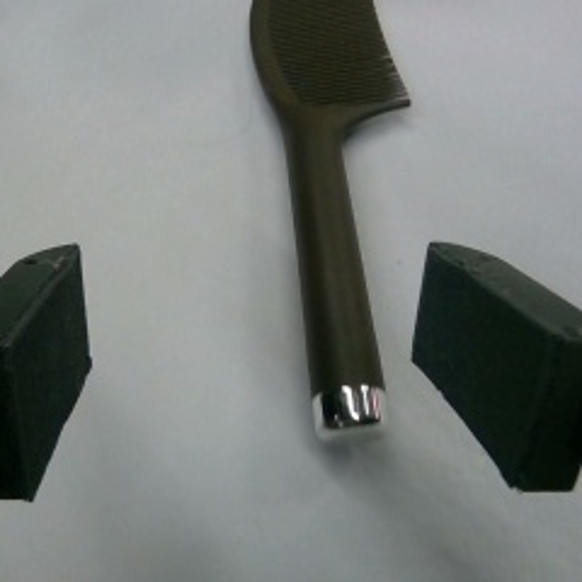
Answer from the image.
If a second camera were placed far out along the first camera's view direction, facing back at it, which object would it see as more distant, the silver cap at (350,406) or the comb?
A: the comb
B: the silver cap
B
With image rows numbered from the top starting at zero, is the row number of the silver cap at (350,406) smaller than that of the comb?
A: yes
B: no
B
